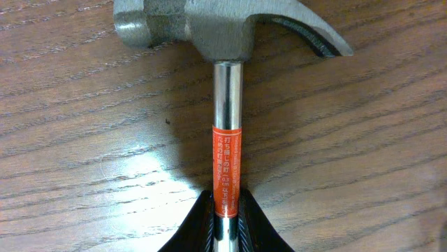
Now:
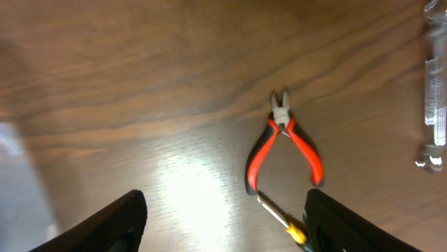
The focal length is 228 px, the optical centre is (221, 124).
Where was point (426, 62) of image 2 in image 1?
out of view
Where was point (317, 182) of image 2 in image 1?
out of view
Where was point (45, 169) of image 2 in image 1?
out of view
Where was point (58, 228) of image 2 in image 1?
out of view
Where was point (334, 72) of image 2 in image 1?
out of view
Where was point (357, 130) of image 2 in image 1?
out of view
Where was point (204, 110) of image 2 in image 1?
out of view
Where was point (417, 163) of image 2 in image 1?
out of view
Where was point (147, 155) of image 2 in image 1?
out of view
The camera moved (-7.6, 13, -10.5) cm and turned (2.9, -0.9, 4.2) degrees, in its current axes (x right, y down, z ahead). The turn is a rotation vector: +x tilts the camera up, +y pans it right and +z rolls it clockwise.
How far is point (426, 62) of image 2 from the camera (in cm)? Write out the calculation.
Match in image 1: out of view, so can't triangulate
Depth by eye ≈ 20.9 cm
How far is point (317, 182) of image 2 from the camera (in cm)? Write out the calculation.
Match in image 1: out of view, so can't triangulate
Depth by eye ≈ 24.0 cm
